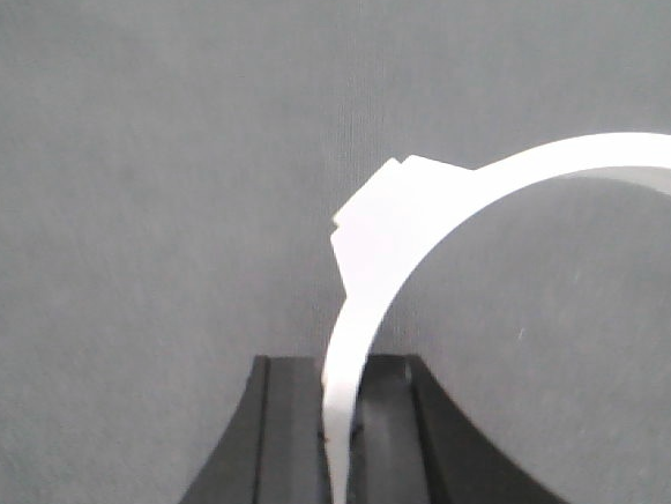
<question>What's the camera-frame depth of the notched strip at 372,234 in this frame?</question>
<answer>It's 13.3 centimeters away.</answer>
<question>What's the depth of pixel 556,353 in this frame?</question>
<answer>It's 33.7 centimeters away.</answer>
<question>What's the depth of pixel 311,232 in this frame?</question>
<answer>It's 38.4 centimeters away.</answer>
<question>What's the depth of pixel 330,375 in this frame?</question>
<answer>It's 10.5 centimeters away.</answer>
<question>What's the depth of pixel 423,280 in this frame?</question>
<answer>It's 36.5 centimeters away.</answer>
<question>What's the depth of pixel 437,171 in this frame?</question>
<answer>It's 13.0 centimeters away.</answer>
